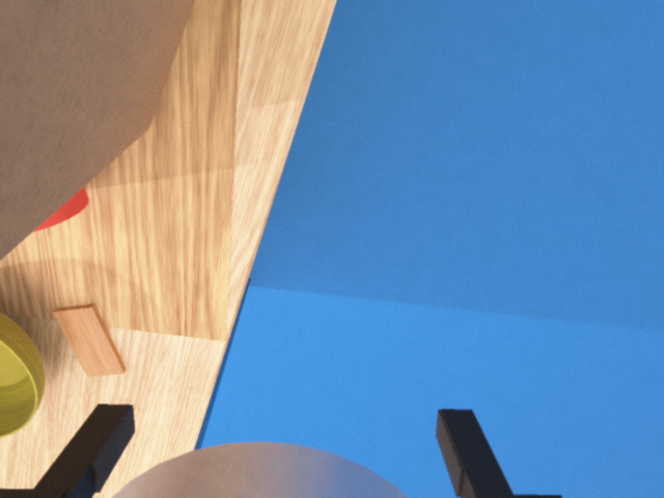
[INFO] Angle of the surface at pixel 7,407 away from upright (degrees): 38°
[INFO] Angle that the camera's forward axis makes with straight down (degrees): 30°
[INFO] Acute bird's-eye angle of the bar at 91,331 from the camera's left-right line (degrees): 81°
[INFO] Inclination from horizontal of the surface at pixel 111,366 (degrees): 0°
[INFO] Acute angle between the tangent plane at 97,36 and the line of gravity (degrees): 0°
